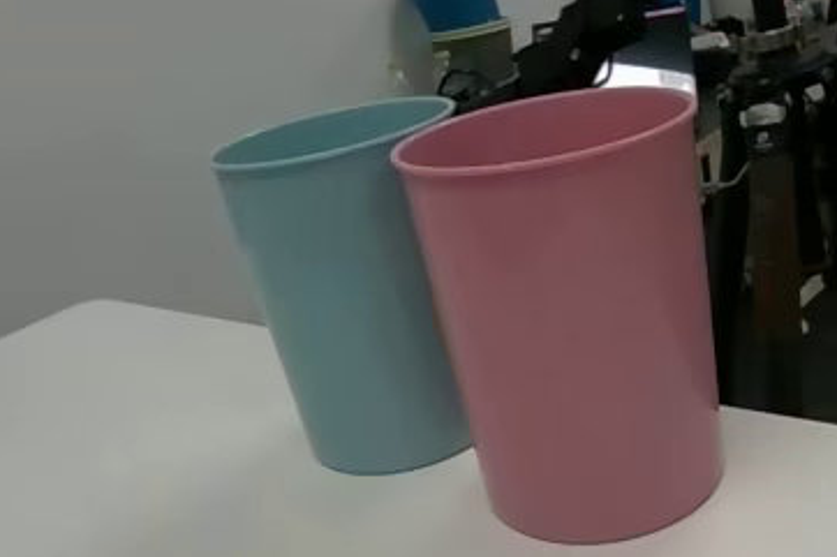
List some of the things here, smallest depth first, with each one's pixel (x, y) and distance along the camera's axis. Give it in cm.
pink plastic bin: [560, 234]; 42.7 cm
light blue plastic bin: [315, 204]; 53.5 cm

